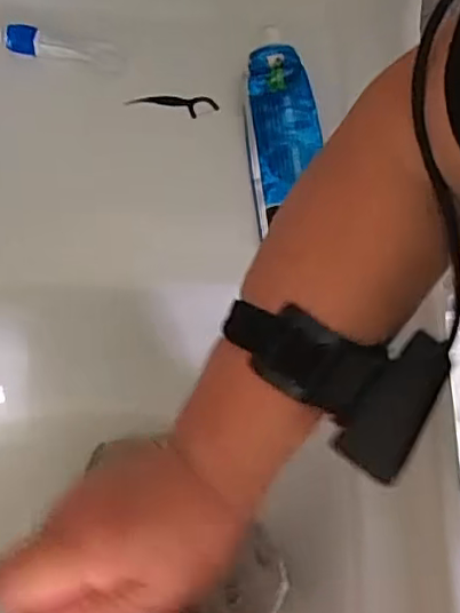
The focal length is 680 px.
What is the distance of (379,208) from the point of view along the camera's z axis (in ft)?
0.963

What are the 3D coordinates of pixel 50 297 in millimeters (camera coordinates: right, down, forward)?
(-126, -6, 484)

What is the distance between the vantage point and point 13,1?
546 mm

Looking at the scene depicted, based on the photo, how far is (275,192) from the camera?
1.626 feet

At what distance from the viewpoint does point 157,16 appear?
0.551m

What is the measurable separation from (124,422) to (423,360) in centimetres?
28.1

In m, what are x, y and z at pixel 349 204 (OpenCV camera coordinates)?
(0.052, -0.044, 0.296)

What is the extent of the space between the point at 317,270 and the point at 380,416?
8.0 cm

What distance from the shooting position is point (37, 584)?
0.944 ft

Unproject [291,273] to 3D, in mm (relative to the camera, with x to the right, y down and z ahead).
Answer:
(28, -15, 315)

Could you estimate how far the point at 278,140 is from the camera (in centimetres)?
50.5

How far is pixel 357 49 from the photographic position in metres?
0.537

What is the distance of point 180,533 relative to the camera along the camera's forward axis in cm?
29.7

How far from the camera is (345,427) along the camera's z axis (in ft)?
1.065

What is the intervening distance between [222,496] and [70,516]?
0.067 metres
